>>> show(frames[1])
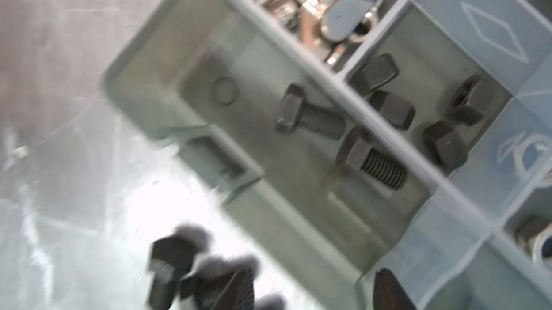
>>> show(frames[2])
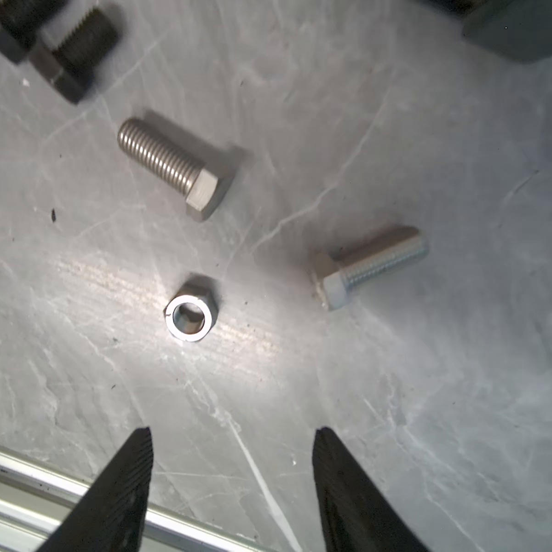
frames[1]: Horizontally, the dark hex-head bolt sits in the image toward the right.
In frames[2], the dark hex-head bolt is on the left.
